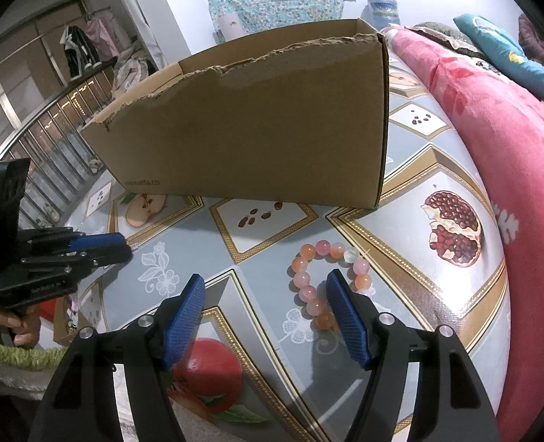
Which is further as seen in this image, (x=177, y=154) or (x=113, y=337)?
(x=177, y=154)

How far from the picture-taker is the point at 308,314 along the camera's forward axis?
0.387ft

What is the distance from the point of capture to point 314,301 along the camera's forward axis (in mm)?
120

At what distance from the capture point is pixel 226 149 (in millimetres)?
143

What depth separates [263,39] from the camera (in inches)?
9.31

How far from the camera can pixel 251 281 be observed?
5.54 inches

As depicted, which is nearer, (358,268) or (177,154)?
(358,268)

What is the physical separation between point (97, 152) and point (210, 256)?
0.20 metres

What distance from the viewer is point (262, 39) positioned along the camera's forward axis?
0.24 meters

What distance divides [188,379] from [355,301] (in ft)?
0.37

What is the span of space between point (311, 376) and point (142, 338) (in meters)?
0.09

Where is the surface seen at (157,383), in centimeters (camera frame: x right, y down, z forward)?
(-3.2, 4.6, 4.4)

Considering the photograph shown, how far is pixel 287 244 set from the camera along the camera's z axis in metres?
0.15

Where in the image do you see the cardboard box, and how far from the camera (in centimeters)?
[259,127], 12.0 centimeters

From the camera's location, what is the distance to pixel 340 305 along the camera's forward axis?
9.4cm

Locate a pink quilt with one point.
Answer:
[502,127]

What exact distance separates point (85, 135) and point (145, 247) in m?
0.15

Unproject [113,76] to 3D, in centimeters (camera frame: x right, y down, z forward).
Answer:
(-187.6, -174.0, 172.9)
